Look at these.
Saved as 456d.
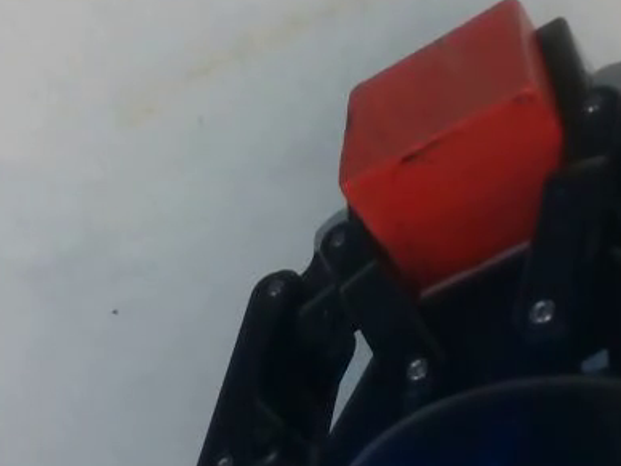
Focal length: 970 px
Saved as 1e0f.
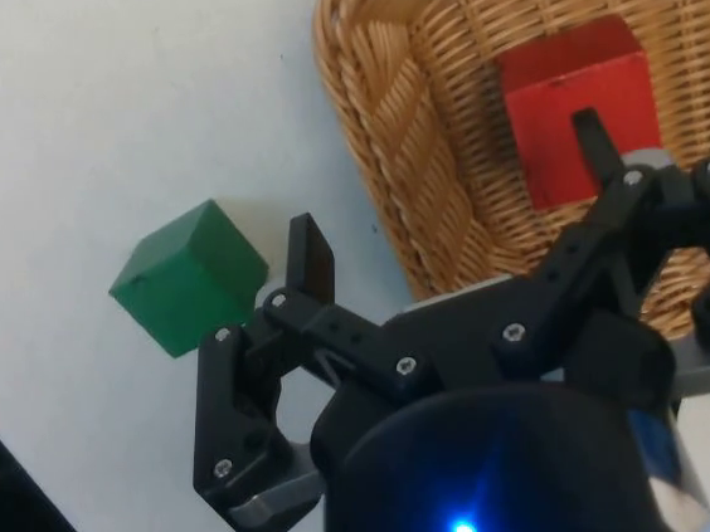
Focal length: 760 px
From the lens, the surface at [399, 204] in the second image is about 30 centimetres away.
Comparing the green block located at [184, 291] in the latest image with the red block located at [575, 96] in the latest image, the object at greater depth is the green block.
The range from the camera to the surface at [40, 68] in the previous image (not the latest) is 44 centimetres.
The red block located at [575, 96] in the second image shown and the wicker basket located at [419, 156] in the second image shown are 7 centimetres apart.
